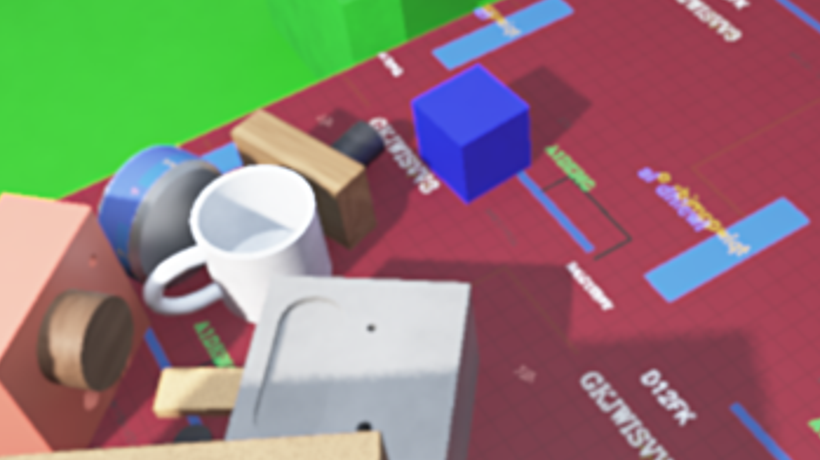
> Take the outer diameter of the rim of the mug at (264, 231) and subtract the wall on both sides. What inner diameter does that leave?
roughly 6.7 centimetres
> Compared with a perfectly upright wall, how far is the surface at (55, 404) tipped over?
roughly 0 degrees
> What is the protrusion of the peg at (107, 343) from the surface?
roughly 2.5 centimetres
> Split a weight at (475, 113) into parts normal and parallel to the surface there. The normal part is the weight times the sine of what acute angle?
roughly 90 degrees
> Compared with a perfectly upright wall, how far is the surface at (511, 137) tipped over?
roughly 0 degrees
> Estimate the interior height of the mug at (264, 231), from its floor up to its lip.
roughly 5.7 centimetres
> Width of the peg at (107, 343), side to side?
roughly 5.2 centimetres
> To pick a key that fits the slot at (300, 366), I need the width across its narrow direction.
roughly 3.6 centimetres
